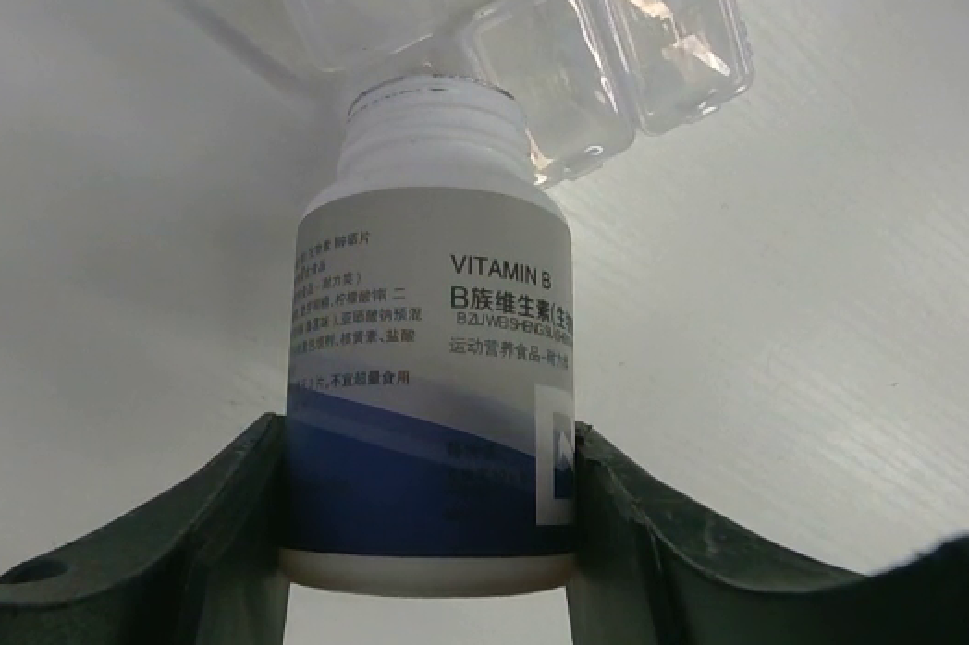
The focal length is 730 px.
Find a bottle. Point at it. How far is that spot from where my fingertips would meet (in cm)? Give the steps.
Where the fingertips would meet: at (427, 431), depth ≈ 14.9 cm
Bottle: at (431, 398), depth ≈ 10.5 cm
Forward = object depth − fingertip depth = 10.5 − 14.9 = -4.4 cm
Right of the fingertips ≈ 0.2 cm
Down from the fingertips ≈ -1.0 cm
Total distance = √(forward² + right² + down²) = √((-4.4)² + 0.2² + (-1.0)²) = 4.5 cm
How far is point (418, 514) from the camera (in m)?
0.102
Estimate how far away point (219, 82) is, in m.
0.169
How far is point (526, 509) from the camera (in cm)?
10.5
